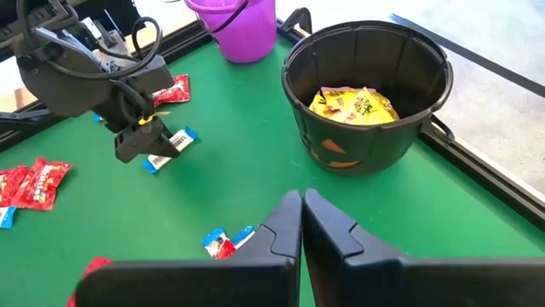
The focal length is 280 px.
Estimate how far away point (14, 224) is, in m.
0.414
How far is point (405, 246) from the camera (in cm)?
32.1
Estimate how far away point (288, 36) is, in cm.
55.5
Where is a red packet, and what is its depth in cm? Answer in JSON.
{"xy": [37, 192], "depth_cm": 42.0}
